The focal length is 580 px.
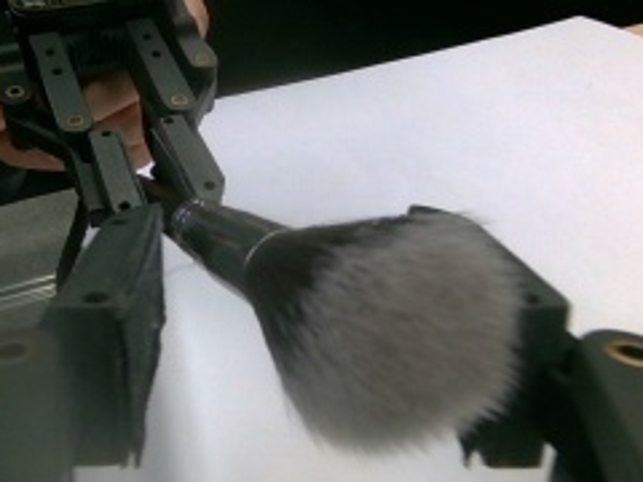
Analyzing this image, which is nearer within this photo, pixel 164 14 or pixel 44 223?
pixel 164 14

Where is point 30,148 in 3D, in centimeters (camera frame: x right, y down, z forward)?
(-8.8, -2.8, 16.5)

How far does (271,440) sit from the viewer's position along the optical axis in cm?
25.7

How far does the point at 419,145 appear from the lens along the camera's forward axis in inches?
17.60

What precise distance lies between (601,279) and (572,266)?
15mm

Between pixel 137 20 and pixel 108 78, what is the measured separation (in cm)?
2.7

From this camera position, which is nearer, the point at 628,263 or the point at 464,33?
the point at 628,263

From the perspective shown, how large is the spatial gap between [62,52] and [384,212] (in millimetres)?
245

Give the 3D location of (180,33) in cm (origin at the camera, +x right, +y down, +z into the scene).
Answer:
(-4.8, -7.1, 19.1)

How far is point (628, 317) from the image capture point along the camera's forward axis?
0.985ft

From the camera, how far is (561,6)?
3.190ft

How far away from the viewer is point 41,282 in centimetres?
147.8

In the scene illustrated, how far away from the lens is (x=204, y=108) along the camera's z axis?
19.1 cm

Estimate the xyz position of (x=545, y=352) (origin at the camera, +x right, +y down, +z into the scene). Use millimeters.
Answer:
(25, 13, 72)

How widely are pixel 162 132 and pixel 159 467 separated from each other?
0.157 meters

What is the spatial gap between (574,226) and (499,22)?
0.686m

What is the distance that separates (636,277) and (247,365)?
201 millimetres

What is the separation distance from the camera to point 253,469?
24.6cm

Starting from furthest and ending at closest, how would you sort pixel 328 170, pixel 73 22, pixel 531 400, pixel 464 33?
1. pixel 464 33
2. pixel 328 170
3. pixel 73 22
4. pixel 531 400

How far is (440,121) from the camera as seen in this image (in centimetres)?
47.4

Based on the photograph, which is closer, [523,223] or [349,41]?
[523,223]

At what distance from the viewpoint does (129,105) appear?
0.731ft

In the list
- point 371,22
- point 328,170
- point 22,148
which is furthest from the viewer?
point 371,22
